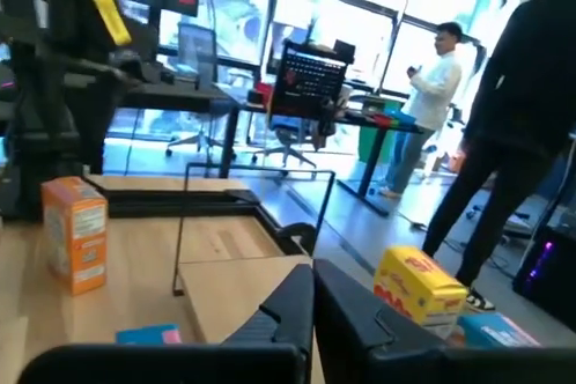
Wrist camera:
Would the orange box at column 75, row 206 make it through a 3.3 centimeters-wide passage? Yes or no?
no
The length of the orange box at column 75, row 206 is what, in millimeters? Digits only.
138
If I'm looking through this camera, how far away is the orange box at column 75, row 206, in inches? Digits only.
16.0
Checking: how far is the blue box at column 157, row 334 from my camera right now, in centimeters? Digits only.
26.4
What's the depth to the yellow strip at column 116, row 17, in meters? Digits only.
0.354
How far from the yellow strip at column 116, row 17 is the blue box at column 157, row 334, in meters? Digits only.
0.294
